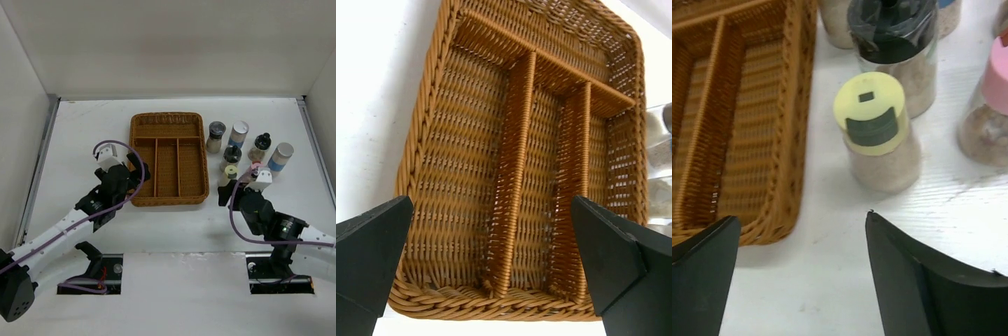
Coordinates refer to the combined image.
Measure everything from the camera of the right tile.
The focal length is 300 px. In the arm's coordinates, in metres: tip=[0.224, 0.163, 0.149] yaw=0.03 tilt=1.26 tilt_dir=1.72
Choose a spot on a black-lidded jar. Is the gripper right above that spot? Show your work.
Black-lidded jar: at (893, 37)
Spot straight below the gripper: (861, 254)
Gap right in the image ~ 0.057 m
Gap up in the image ~ 0.124 m
Image right, in the arm's axes = (cos(yaw), sin(yaw)) = (cos(0.03), sin(0.03)) = (1.000, 0.030)
Image up, in the arm's axes = (-sin(yaw), cos(yaw)) = (-0.030, 1.000)
Move = gap right * image right + gap up * image up = 0.057 * (1.000, 0.030) + 0.124 * (-0.030, 1.000) = (0.053, 0.126) m
Goal = tip + move = (0.224, 0.163) + (0.053, 0.126) = (0.277, 0.289) m
Length of the move = sqrt(0.053**2 + 0.126**2) = 0.137 m
Lined up (within 0.02 m)? 0.137 >= 0.02, so no
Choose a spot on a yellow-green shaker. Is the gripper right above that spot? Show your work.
Yellow-green shaker: at (874, 128)
Spot straight below the gripper: (861, 254)
Gap right in the image ~ 0.038 m
Gap up in the image ~ 0.061 m
Image right, in the arm's axes = (cos(yaw), sin(yaw)) = (cos(0.03), sin(0.03)) = (1.000, 0.030)
Image up, in the arm's axes = (-sin(yaw), cos(yaw)) = (-0.030, 1.000)
Move = gap right * image right + gap up * image up = 0.038 * (1.000, 0.030) + 0.061 * (-0.030, 1.000) = (0.036, 0.062) m
Goal = tip + move = (0.224, 0.163) + (0.036, 0.062) = (0.260, 0.225) m
Length of the move = sqrt(0.036**2 + 0.062**2) = 0.072 m
Lined up (within 0.02 m)? 0.072 >= 0.02, so no
